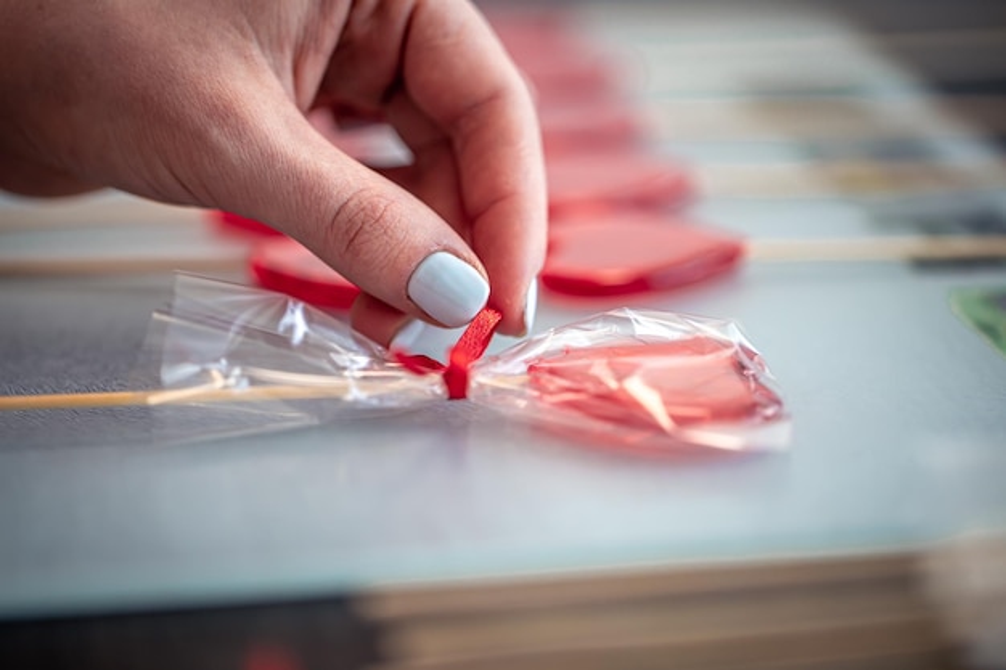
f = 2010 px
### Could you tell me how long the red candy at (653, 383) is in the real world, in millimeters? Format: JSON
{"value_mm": 49}

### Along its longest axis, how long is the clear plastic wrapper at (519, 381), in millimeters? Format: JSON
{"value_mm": 126}

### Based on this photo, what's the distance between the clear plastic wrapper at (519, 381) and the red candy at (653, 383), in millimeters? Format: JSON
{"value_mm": 27}

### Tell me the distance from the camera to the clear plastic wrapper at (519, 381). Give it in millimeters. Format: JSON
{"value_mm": 399}

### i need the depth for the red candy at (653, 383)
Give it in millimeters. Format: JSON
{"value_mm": 391}

